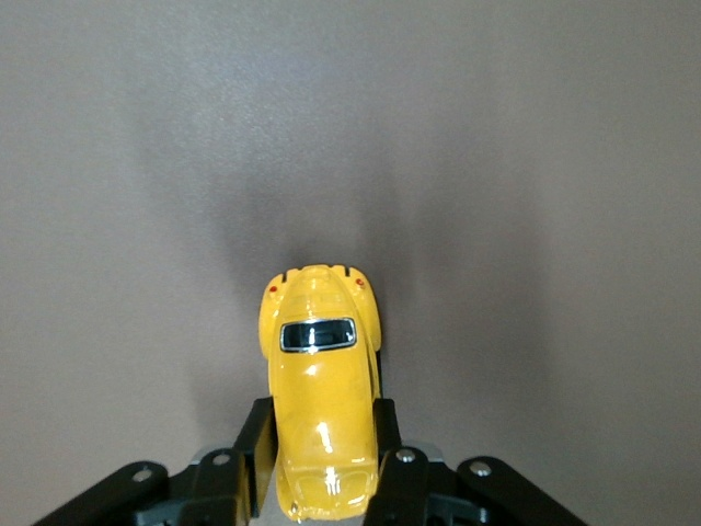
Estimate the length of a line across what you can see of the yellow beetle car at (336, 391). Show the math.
Physical size ≈ 4.0 cm
Edges: (271, 393), (379, 390)
Apparent size = √((379 − 271)² + (393 − 390)²) = 108 px
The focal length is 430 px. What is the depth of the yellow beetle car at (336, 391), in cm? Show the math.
Distance from the camera = focal length × physical size ÷ apparent size = 430 × 4.0 ÷ 108 = 15.9 cm
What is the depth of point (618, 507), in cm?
20.4
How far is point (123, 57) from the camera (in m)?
0.159
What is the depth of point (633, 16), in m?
0.169
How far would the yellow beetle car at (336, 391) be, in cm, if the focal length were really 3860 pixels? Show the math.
Distance from the camera = focal length × physical size ÷ apparent size = 3860 × 4.0 ÷ 108 = 143.0 cm
